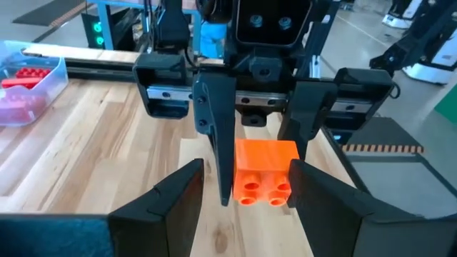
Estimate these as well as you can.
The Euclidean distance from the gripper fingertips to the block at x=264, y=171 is 10 millimeters.
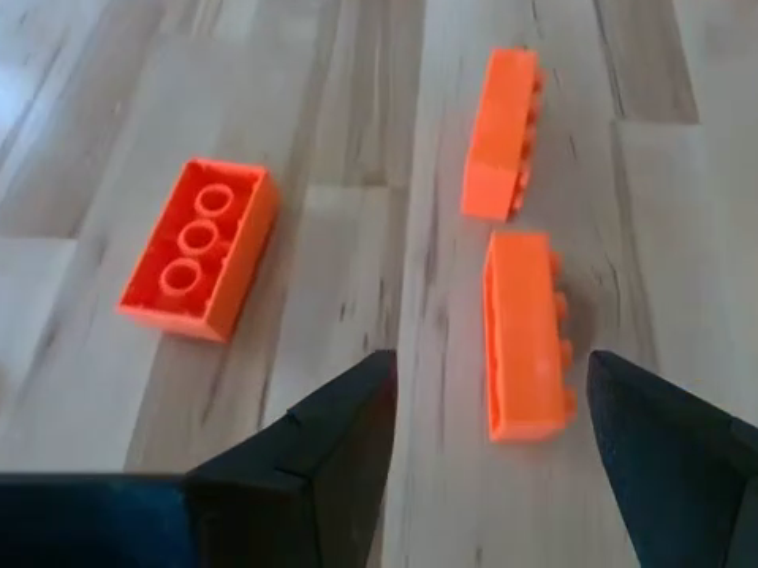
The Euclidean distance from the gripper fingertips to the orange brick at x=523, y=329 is 54 millimeters.
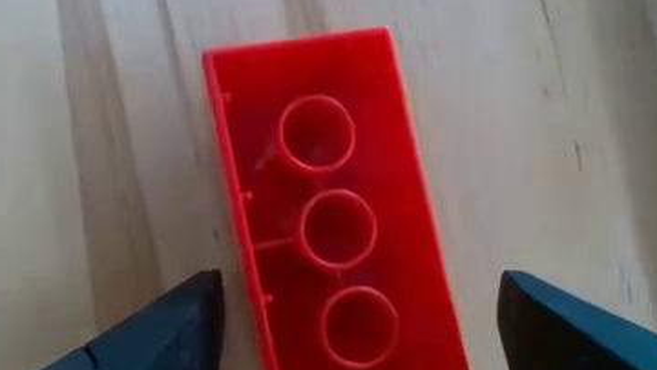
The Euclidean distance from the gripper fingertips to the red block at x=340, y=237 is 19 millimeters.
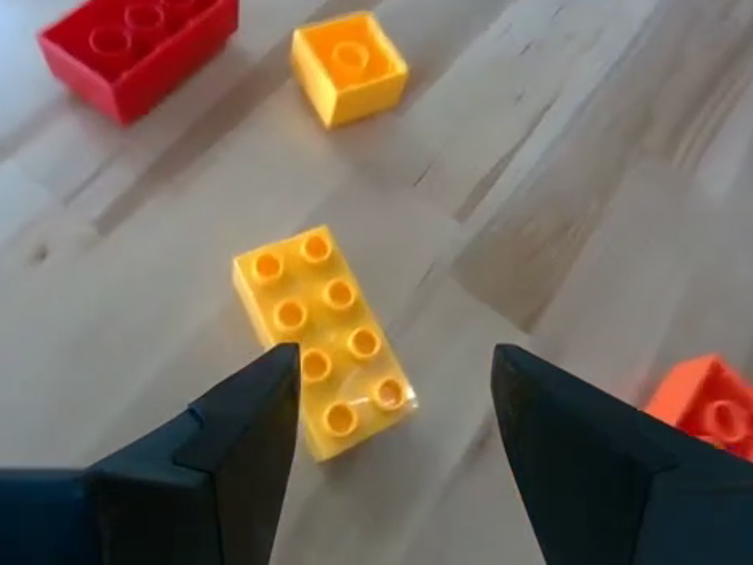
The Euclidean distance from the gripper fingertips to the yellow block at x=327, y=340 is 48 millimeters.
